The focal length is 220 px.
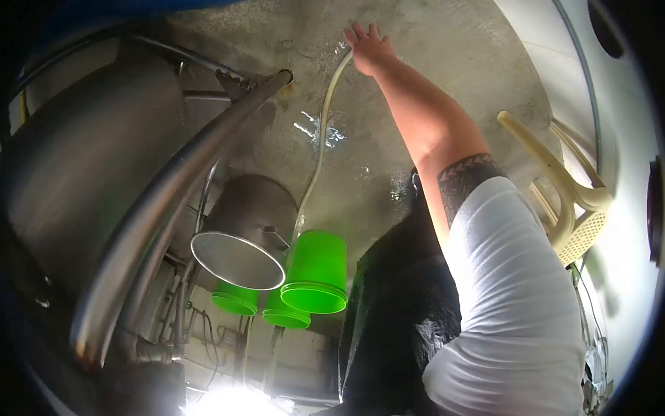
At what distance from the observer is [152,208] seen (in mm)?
151

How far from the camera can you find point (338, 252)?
1.02 metres

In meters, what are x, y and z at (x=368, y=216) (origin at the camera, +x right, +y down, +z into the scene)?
(0.156, 0.035, 0.938)

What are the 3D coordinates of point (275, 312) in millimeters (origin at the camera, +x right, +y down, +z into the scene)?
(-321, 593, 1129)

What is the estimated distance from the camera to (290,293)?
0.98 m

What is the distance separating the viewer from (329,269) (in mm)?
966

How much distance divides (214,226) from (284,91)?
0.47m

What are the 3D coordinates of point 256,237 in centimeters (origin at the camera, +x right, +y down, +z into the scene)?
(-23.8, 9.2, 66.1)

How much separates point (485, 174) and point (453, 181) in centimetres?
3.5

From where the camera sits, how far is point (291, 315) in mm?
1148

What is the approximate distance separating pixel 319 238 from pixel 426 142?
851 mm

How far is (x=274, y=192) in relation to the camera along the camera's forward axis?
0.84 m

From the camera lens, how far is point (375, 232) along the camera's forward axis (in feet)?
3.29

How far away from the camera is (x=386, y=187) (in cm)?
80.5

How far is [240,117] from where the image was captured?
1.075 feet
